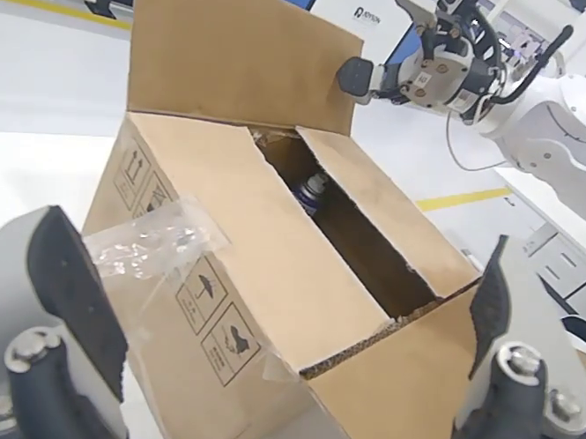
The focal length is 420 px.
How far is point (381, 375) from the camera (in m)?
0.247
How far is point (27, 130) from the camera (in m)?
1.420
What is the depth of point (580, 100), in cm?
40.9
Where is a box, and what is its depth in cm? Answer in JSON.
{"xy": [338, 316], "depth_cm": 26.8}
